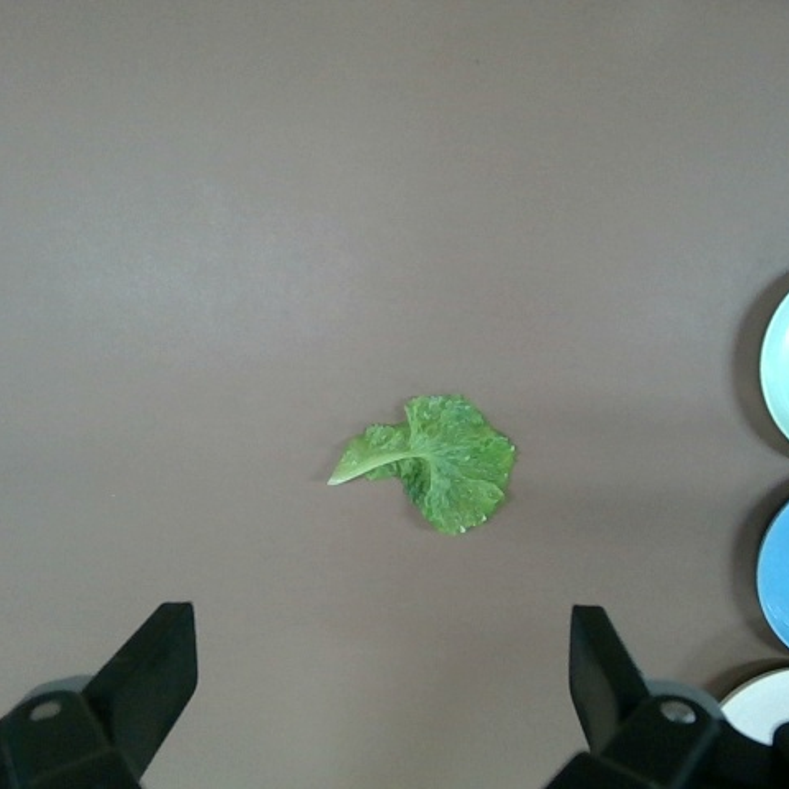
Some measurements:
distance gripper fingertips→the lettuce seen at x=433, y=482? Tell me briefly.
approx 43.1 cm

